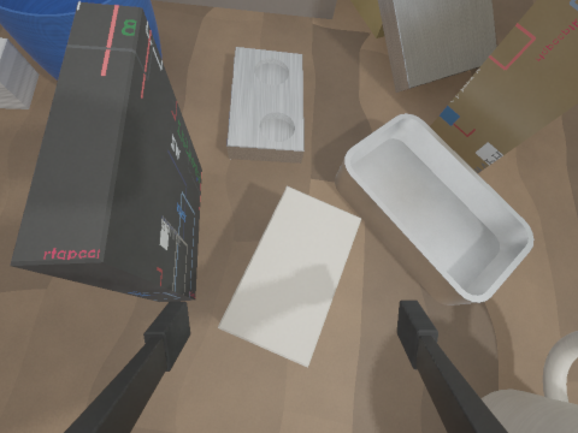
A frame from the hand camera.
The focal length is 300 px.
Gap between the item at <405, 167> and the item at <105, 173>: 0.088 meters
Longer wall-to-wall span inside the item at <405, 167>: 0.109 meters
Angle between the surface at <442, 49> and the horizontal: 32 degrees
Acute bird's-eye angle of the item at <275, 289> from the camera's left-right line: 67 degrees
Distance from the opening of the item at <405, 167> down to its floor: 0.023 meters
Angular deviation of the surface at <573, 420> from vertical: 0 degrees
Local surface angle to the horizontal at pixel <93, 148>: 0 degrees
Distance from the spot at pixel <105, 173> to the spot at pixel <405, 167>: 0.187 meters
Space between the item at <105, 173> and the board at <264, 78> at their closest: 0.019 meters
